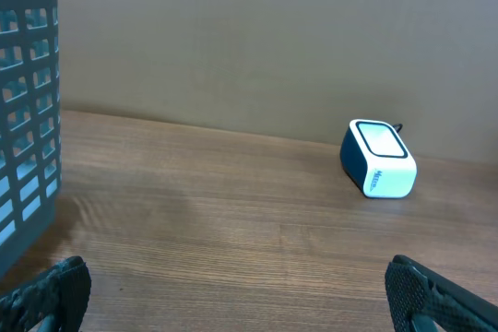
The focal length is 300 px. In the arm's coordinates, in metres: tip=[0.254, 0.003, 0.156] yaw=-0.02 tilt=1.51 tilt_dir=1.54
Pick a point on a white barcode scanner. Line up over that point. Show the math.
White barcode scanner: pixel (379, 165)
Where the gripper would land: below the image
Error right in the image ≈ 0.231 m
Error up in the image ≈ 0.332 m
Image right, in the arm's axes = (cos(yaw), sin(yaw)) = (cos(-0.02), sin(-0.02)) = (1.000, -0.020)
Image up, in the arm's axes = (-sin(yaw), cos(yaw)) = (0.020, 1.000)
Move = error right · image right + error up · image up = 0.231 · (1.000, -0.020) + 0.332 · (0.020, 1.000) = (0.238, 0.327) m
New position = tip + move = (0.254, 0.003) + (0.238, 0.327) = (0.492, 0.330) m
Distance to move = √(0.238² + 0.327²) = 0.404 m
Lined up to begin with (within 0.02 m)? 0.404 ≥ 0.02, so no
